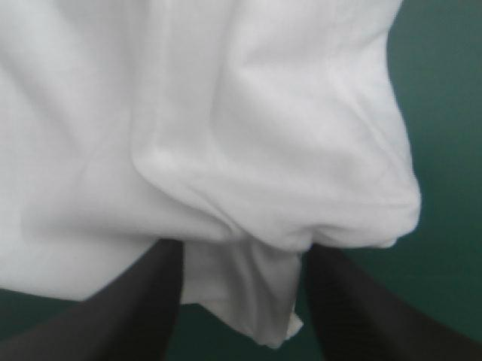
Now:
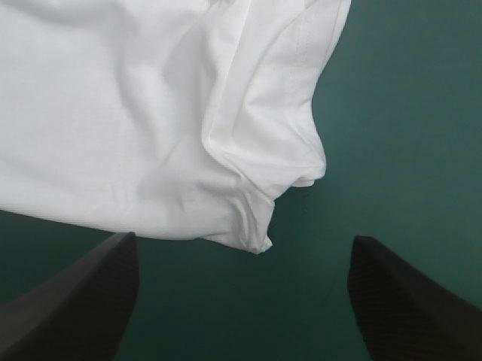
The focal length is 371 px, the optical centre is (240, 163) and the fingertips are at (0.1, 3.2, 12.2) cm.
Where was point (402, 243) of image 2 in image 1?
out of view
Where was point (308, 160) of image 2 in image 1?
[385, 191]
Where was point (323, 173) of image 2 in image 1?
[416, 220]
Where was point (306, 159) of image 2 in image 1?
[380, 190]
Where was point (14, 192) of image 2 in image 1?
out of view
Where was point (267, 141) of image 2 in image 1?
[287, 148]
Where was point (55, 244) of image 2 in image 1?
out of view
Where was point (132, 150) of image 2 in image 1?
[22, 154]
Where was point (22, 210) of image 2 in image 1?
out of view
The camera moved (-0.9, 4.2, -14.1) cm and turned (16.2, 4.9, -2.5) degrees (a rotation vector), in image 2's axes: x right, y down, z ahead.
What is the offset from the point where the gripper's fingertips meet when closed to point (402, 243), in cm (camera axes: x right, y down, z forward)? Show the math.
In image 1: out of view, so can't triangulate
Estimated depth ≈ 26.5 cm
Right of the camera = (x − centre x) × depth / focal length = (402 − 240) × 26.5 / 371 = 11.6 cm
Down from the camera = (y − centre y) × depth / focal length = (243 − 163) × 26.5 / 371 = 5.7 cm
From the fingertips = (right, down, depth) − fingertips = (11.6, 5.7, 26.5) − (0.1, 3.2, 12.2) = (11.5, 2.5, 14.3) cm
Would closing now pinch that exact spot? no
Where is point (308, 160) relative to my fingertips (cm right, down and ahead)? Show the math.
In image 1: (385, 191)
Lens distortion: small
Corrected for the turn = (385, 191) rotated by (-16.2, -4.9, 2.5) degrees = (354, 305)
Parallax in y = 305 − 160 = 145 px
Pixels from centre = 305 − 163 = 142 px
Depth = (focal length × move down − pixels from centre × move ahead) / parallax = (371 × 4.2 − 142 × (-14.1)) / 145 = (1558.2 − (-2002.2)) / 145 = 3560.4 / 145 = 24.6 cm
Right of the camera = (x − centre x) × depth / focal length = (308 − 240) × 24.6 / 371 = 4.5 cm
Down from the camera = (y − centre y) × depth / focal length = (160 − 163) × 24.6 / 371 = -0.2 cm
From the fingertips = (right, down, depth) − fingertips = (4.5, -0.2, 24.6) − (0.1, 3.2, 12.2) = (4.4, -3.4, 12.4) cm
Would closing now pinch that exact spot? no
